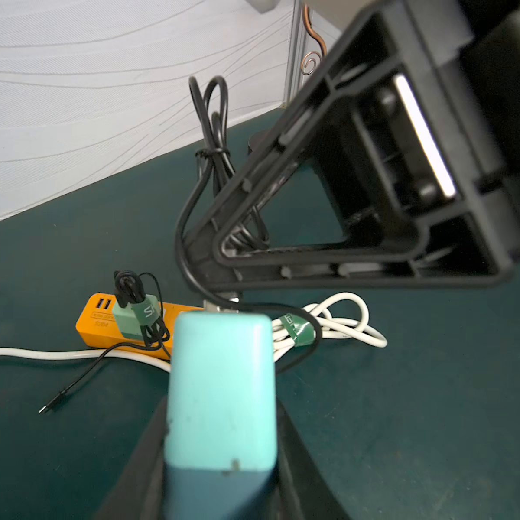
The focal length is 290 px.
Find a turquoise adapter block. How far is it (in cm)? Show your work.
Position in the image: (221, 437)
Edge pixels: (167, 415), (275, 415)
Apparent size = 275 - 167 = 108 px
Actual size ≈ 2.7 cm
Depth = focal length · actual size / apparent size = 290 · 2.7 / 108 = 7.2 cm
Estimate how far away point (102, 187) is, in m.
0.543
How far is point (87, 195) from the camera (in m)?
0.529
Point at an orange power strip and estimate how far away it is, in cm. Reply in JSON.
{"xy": [97, 329], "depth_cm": 31.0}
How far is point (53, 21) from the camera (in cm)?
39.1
